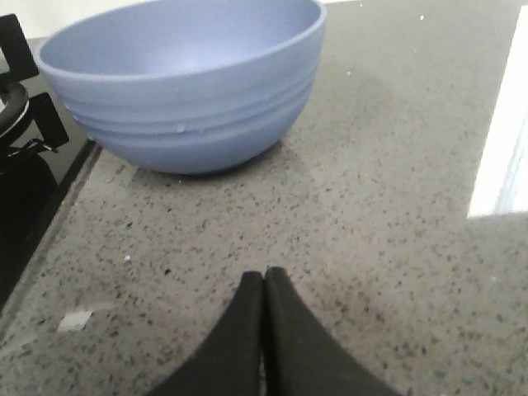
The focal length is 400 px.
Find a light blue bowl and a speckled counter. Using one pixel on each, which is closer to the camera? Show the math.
Light blue bowl: pixel (186, 78), depth ≈ 15.6 cm
Speckled counter: pixel (371, 214), depth ≈ 19.1 cm
Compare the depths: 15.6 < 19.1
Closer: light blue bowl
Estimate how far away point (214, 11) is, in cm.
27.1
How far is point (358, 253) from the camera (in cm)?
17.2
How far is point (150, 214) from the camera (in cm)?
20.7
